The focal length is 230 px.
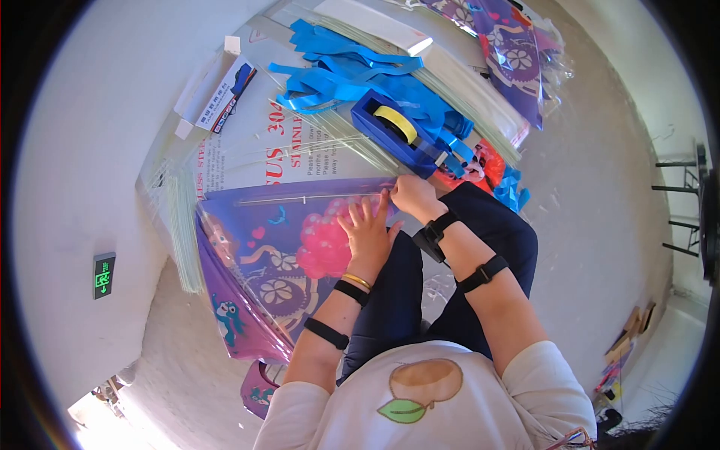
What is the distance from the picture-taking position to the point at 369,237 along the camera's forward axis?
17.93 inches

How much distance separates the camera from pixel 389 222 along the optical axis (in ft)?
1.654

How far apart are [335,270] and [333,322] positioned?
0.600 ft

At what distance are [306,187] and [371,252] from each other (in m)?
0.207

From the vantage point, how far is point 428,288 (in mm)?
989

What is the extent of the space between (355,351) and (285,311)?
210 millimetres

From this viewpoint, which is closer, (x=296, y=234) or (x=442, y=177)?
(x=296, y=234)

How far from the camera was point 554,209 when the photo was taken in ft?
2.987

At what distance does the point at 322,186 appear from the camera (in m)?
0.494

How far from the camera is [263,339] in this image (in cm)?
54.7

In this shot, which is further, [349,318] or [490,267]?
[349,318]

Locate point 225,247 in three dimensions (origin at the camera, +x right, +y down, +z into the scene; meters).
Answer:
(-0.369, 0.051, 0.519)

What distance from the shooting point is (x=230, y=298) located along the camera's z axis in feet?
1.754

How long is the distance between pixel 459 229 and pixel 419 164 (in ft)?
0.523

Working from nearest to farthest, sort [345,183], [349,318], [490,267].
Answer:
1. [490,267]
2. [349,318]
3. [345,183]

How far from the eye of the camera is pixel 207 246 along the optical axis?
524 millimetres

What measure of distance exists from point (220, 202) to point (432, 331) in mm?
631

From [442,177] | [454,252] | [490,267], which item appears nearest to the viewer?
[490,267]

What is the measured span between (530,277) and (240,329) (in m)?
0.739

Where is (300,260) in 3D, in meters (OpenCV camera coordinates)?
(-0.158, 0.076, 0.525)

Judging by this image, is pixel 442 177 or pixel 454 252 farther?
pixel 442 177

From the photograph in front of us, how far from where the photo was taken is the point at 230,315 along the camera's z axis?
0.539m

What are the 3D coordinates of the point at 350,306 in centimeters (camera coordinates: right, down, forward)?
(-2.9, 13.5, 38.2)
